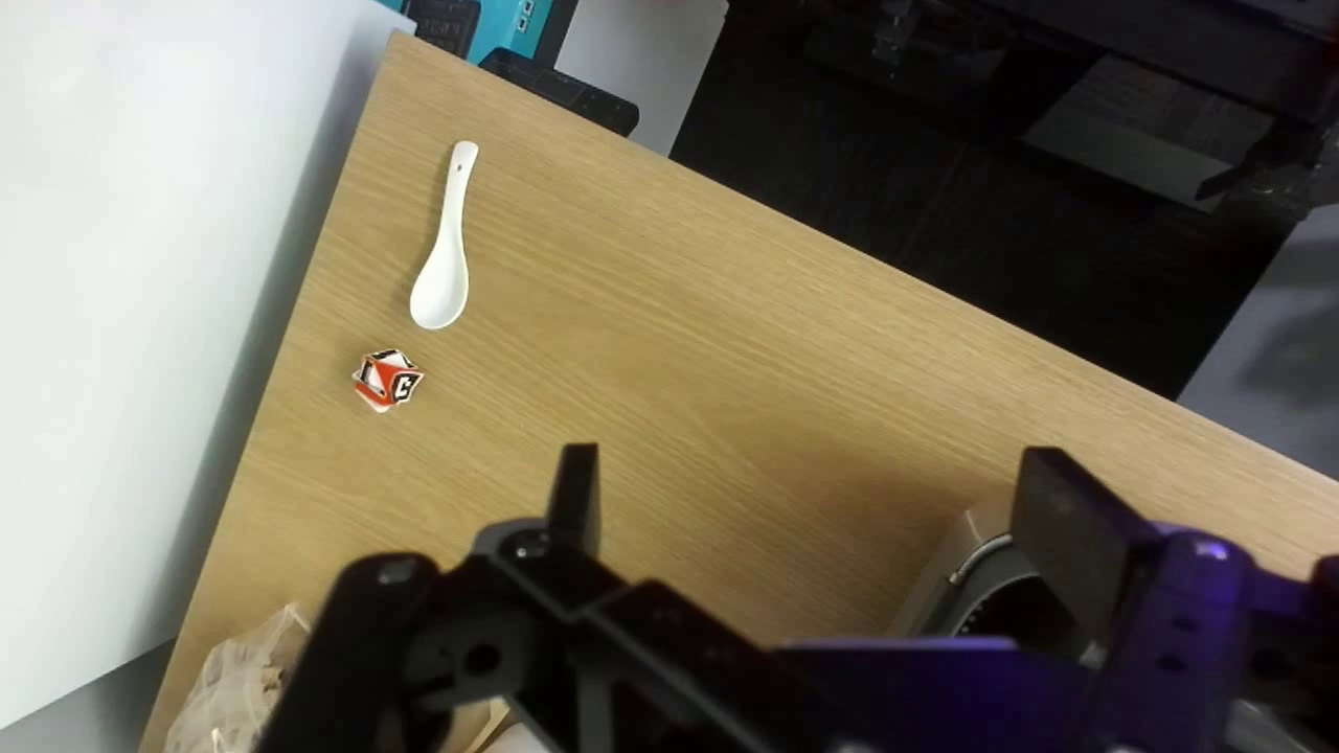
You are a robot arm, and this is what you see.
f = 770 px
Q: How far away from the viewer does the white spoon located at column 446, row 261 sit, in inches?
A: 22.5 in
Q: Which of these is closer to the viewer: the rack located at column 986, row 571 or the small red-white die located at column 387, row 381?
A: The rack
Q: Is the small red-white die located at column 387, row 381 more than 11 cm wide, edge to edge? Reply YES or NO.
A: NO
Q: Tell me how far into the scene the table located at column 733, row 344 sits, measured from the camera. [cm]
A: 53.5 cm
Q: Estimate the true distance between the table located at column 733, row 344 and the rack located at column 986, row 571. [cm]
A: 22.9 cm
